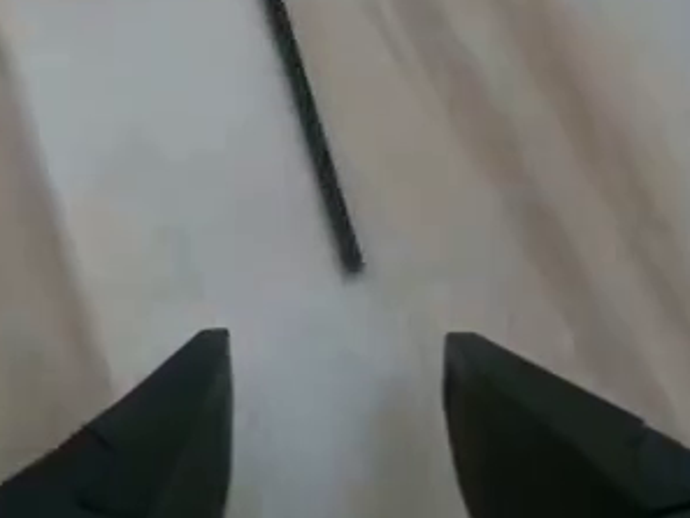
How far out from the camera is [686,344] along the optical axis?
141mm

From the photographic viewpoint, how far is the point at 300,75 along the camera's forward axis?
139 millimetres

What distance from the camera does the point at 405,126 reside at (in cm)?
14.2

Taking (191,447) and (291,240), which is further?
(291,240)

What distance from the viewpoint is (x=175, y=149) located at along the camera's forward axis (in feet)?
0.425

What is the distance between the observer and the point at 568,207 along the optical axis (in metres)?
0.145

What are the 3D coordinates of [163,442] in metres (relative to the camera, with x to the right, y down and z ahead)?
(-0.017, 0.017, 0.070)

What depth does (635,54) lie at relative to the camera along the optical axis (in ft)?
0.526

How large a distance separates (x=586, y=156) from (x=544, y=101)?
14mm

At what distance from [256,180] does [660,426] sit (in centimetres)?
8.1

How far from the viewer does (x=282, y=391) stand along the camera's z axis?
121 mm

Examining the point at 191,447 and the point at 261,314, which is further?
the point at 261,314

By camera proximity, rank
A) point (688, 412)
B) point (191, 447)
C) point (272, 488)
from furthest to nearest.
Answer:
point (688, 412) → point (272, 488) → point (191, 447)

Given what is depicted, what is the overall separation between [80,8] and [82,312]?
0.058 m

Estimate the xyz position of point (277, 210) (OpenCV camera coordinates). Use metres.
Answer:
(-0.012, -0.008, 0.131)

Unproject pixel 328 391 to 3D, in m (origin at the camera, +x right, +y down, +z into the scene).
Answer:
(-0.003, 0.021, 0.123)

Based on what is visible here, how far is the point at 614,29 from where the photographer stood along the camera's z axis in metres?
0.162

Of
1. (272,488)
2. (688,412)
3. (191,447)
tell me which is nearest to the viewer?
(191,447)

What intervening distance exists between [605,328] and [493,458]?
58mm

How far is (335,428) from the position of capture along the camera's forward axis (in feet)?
0.397

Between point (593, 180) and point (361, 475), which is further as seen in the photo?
point (593, 180)

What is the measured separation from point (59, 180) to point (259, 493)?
0.061m

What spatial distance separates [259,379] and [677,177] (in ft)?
0.300
